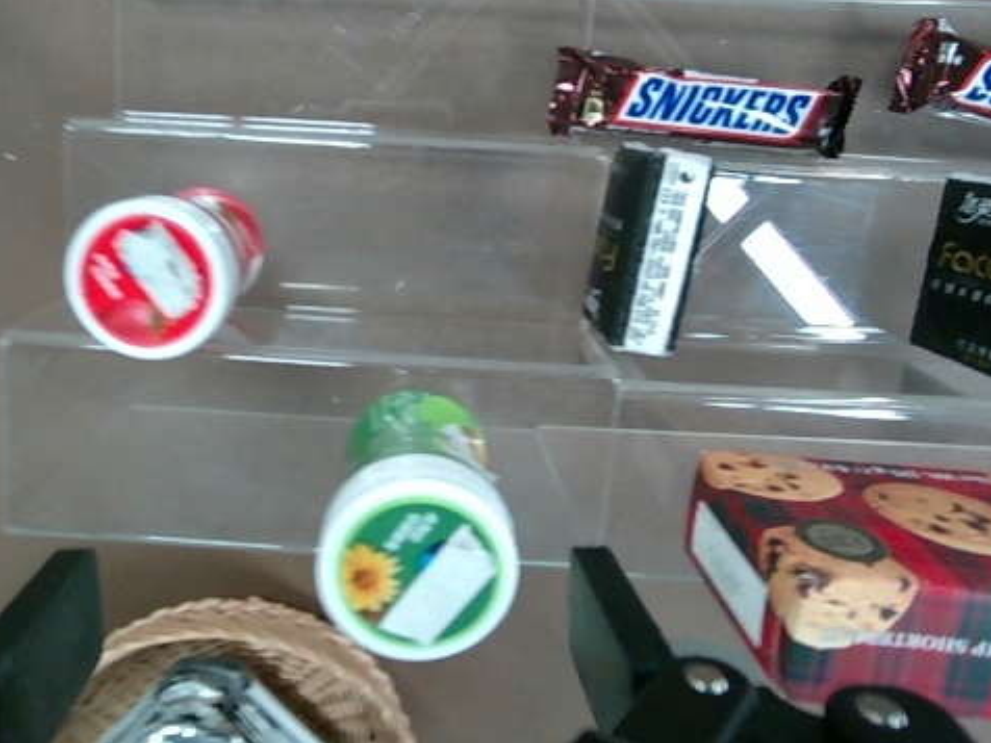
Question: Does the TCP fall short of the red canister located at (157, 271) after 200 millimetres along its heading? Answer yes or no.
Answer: no

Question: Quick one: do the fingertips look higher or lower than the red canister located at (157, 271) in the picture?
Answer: lower

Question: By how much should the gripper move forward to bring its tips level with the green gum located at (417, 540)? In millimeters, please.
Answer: ~59 millimetres

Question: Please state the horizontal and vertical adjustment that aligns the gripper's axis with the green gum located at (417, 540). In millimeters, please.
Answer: 17 millimetres right and 24 millimetres down

